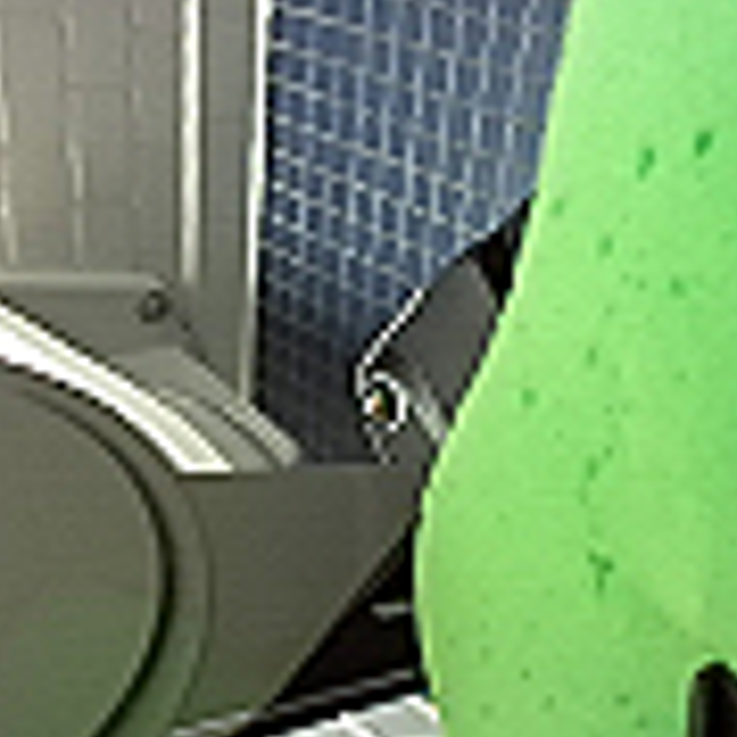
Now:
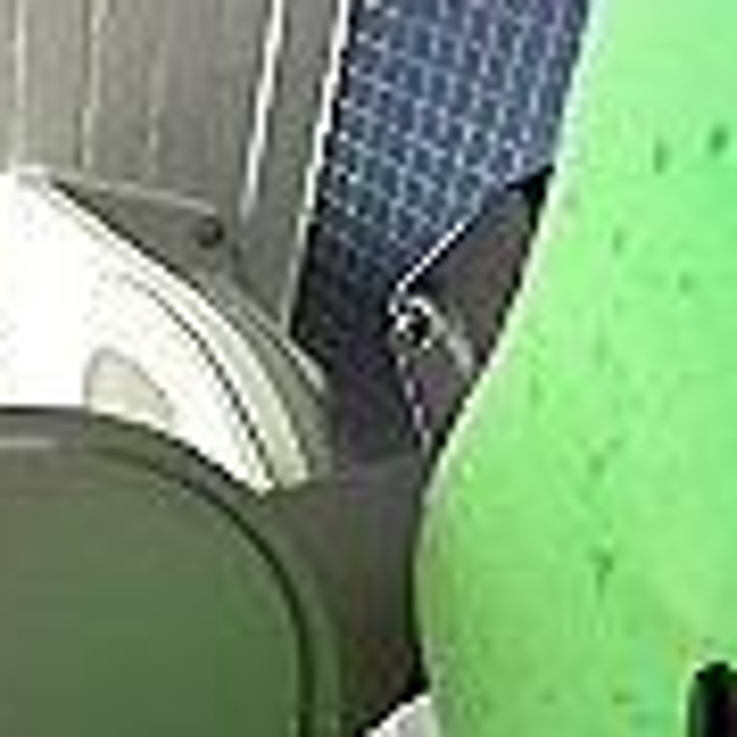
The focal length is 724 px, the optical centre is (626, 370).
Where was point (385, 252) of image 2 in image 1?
[340, 301]
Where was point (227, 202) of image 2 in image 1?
[169, 271]
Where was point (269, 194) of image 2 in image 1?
[211, 258]
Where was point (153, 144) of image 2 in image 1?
[79, 225]
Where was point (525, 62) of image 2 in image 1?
[459, 96]
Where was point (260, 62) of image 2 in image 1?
[180, 127]
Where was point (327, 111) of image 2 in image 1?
[258, 162]
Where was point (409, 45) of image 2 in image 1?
[337, 87]
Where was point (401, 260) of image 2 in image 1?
[361, 310]
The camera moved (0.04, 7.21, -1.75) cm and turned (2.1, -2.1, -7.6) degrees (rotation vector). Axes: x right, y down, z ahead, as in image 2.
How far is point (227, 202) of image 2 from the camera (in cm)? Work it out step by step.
In image 1: (169, 271)
Lens distortion: small
With the camera's turn undone = (169, 271) rotated by (-2.1, 2.1, 7.6) degrees = (222, 244)
Parallax in y = 244 - 202 = 42 px
Pixels from centre = 244 - 370 = -126 px
Depth = (focal length × move down - pixels from centre × move ahead) / parallax = (724 × 7.21 - (-126) × (-1.75)) / 42 = (5220.04 - 220.5) / 42 = 4999.54 / 42 = 119.0 cm
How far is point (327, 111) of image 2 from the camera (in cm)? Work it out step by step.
In image 1: (258, 162)
Lens distortion: small
With the camera's turn undone = (258, 162) rotated by (-2.1, 2.1, 7.6) degrees = (322, 150)
Parallax in y = 150 - 111 = 39 px
Pixels from centre = 150 - 370 = -220 px
Depth = (focal length × move down - pixels from centre × move ahead) / parallax = (724 × 7.21 - (-220) × (-1.75)) / 39 = (5220.04 - 385) / 39 = 4835.04 / 39 = 124.0 cm
